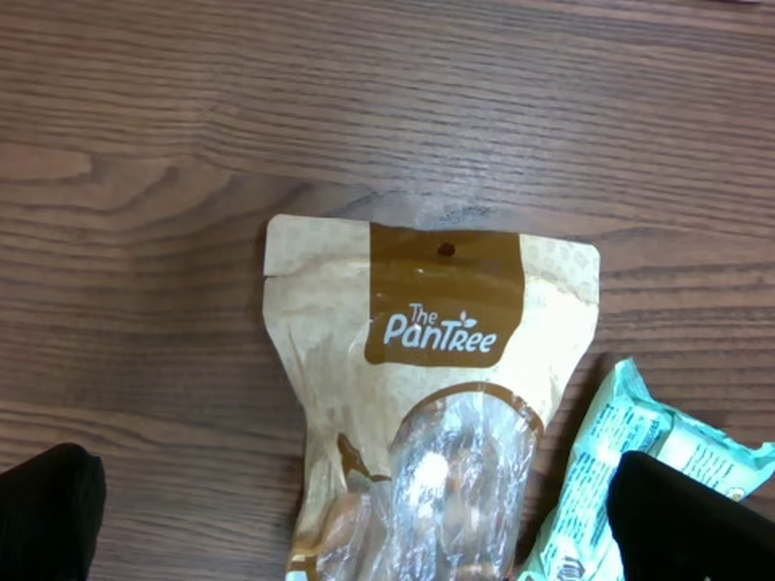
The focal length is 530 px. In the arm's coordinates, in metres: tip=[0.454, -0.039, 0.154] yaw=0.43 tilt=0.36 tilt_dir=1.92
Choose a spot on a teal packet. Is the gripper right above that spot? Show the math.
Teal packet: at (632, 422)
Going straight down, the gripper lands at: (338, 347)
Gap right in the image ≈ 0.131 m
Gap up in the image ≈ -0.037 m
Image right, in the arm's axes = (cos(yaw), sin(yaw)) = (cos(0.43), sin(0.43)) = (0.909, 0.417)
Image up, in the arm's axes = (-sin(yaw), cos(yaw)) = (-0.417, 0.909)
Move = gap right × image right + gap up × image up = 0.131 × (0.909, 0.417) + (-0.037) × (-0.417, 0.909) = (0.135, 0.021) m
Target = tip + move = (0.454, -0.039) + (0.135, 0.021) = (0.589, -0.018) m
Distance to move = √(0.135² + 0.021²) = 0.137 m
Lined up (within 0.02 m)? 0.137 ≥ 0.02, so no
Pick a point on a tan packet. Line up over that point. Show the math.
Tan packet: at (431, 323)
Going straight down, the gripper lands at: (338, 347)
Gap right in the image ≈ 0.039 m
Gap up in the image ≈ 0.008 m
Image right, in the arm's axes = (cos(yaw), sin(yaw)) = (cos(0.43), sin(0.43)) = (0.909, 0.417)
Image up, in the arm's axes = (-sin(yaw), cos(yaw)) = (-0.417, 0.909)
Move = gap right × image right + gap up × image up = 0.039 × (0.909, 0.417) + 0.008 × (-0.417, 0.909) = (0.032, 0.024) m
Target = tip + move = (0.454, -0.039) + (0.032, 0.024) = (0.486, -0.015) m
Distance to move = √(0.032² + 0.024²) = 0.040 m
Lined up to begin with (within 0.02 m)? 0.040 ≥ 0.02, so no
